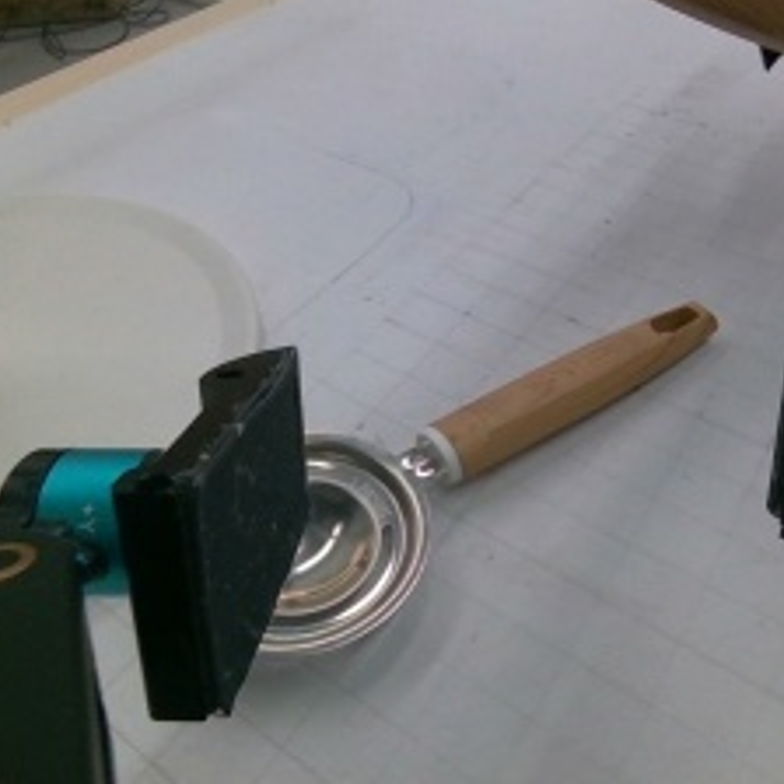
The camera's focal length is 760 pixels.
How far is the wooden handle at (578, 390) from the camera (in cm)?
24.1
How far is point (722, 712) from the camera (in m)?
0.191
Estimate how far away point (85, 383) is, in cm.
25.3
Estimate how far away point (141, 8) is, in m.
2.103
